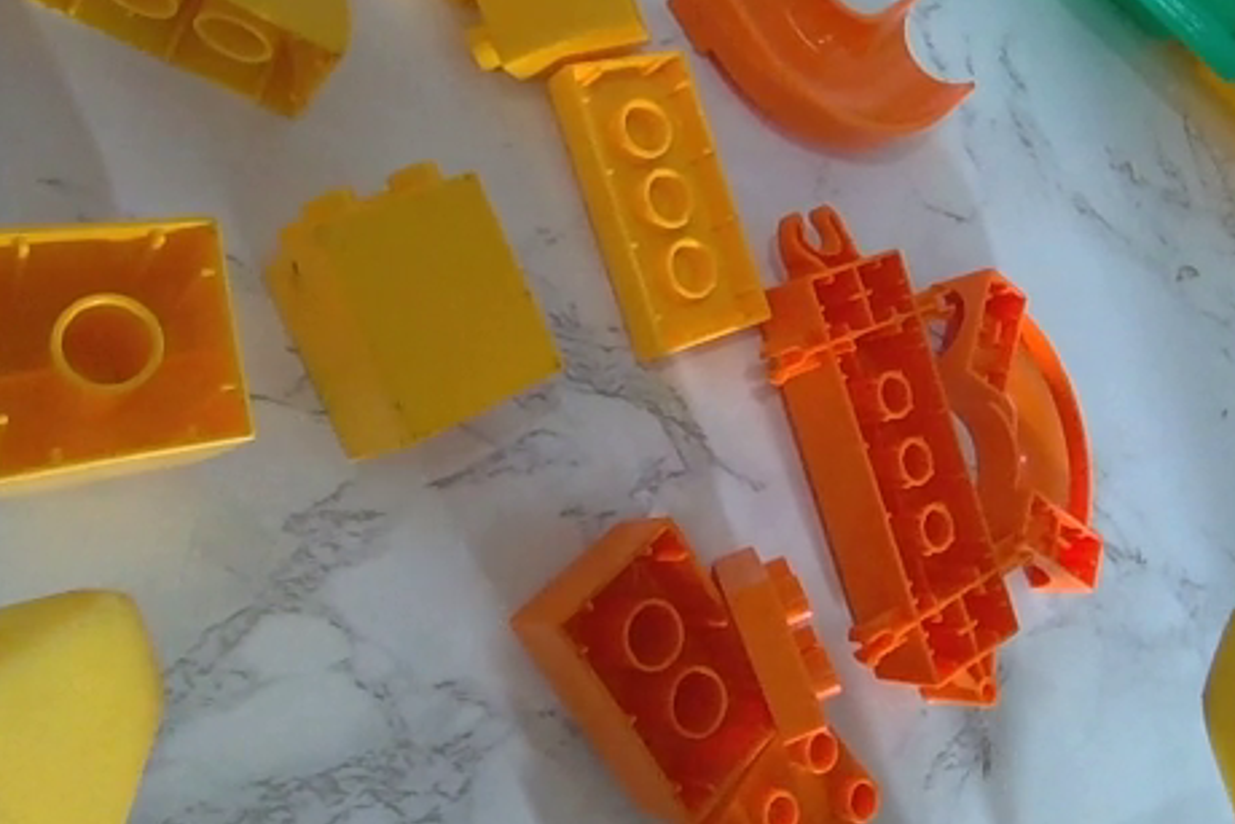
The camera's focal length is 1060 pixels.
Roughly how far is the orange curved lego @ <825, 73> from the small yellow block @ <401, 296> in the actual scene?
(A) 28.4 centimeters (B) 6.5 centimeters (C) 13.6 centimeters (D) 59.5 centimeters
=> C
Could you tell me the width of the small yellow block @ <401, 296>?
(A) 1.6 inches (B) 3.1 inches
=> A
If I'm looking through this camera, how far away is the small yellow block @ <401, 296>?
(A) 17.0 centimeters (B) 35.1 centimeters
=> A
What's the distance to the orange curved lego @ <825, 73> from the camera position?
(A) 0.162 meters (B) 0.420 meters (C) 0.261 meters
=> C
